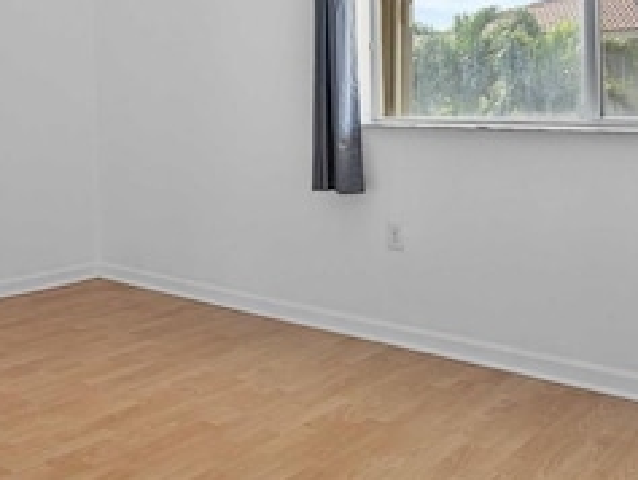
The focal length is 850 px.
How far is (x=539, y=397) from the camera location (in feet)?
10.6

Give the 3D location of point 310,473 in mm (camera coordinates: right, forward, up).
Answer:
(-44, 2513, -625)

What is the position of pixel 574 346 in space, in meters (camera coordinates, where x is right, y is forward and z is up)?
(0.85, 3.38, -0.35)

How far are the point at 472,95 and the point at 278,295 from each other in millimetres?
1235

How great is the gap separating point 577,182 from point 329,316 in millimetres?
1183

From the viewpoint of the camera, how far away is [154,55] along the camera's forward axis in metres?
4.31

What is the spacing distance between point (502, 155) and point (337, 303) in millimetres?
961

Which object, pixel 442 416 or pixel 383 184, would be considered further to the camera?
pixel 383 184

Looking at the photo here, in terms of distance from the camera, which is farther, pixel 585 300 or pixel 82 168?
pixel 82 168

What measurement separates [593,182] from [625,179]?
102mm

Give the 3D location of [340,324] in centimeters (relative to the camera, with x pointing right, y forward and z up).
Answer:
(7, 390, -35)

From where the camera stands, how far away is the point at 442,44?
12.0 feet

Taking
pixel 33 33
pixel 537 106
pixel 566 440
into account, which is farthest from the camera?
pixel 33 33

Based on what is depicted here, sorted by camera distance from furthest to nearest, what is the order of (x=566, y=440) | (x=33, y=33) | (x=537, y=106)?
(x=33, y=33) > (x=537, y=106) > (x=566, y=440)

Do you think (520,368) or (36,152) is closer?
(520,368)

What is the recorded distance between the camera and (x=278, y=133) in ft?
13.0

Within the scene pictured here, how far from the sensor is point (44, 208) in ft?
14.4

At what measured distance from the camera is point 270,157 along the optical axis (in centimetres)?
401

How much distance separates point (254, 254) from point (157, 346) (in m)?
0.77

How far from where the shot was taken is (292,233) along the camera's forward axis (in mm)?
3983

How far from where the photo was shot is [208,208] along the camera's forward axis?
14.0 ft

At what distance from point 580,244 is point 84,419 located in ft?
5.97

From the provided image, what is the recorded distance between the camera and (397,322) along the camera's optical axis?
376 cm
